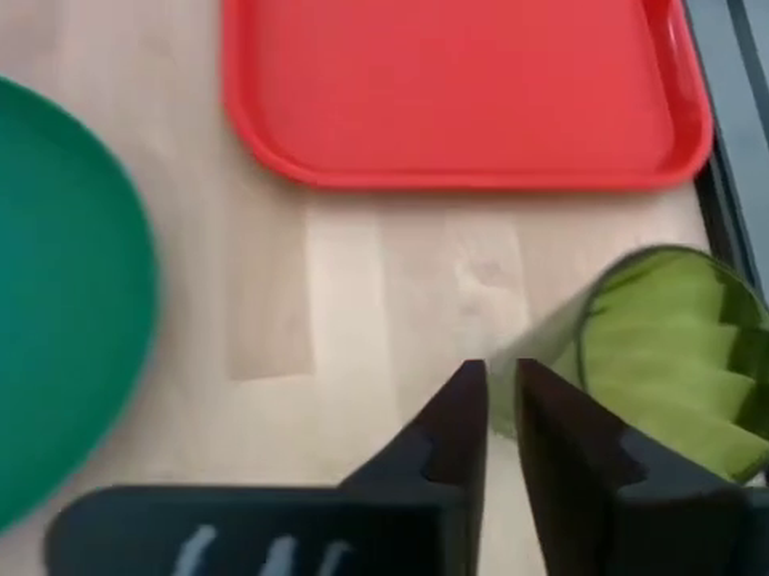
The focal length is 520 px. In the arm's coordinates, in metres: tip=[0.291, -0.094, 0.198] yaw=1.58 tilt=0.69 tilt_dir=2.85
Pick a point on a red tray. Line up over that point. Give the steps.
Red tray: pixel (521, 95)
Where the gripper would land: (384, 419)
Gap right in the image: about 0.092 m
Gap up in the image: about 0.232 m
Image right, in the arm's axes = (cos(yaw), sin(yaw)) = (cos(1.58), sin(1.58)) = (-0.009, 1.000)
Image up, in the arm's axes = (-sin(yaw), cos(yaw)) = (-1.000, -0.009)
Move = gap right * image right + gap up * image up = 0.092 * (-0.009, 1.000) + 0.232 * (-1.000, -0.009) = (-0.233, 0.090) m
Target = tip + move = (0.291, -0.094) + (-0.233, 0.090) = (0.058, -0.004) m
Length of the move = sqrt((-0.233)^2 + 0.090^2) = 0.250 m
Lined up before the move (within 0.02 m)? 0.250 >= 0.02, so no
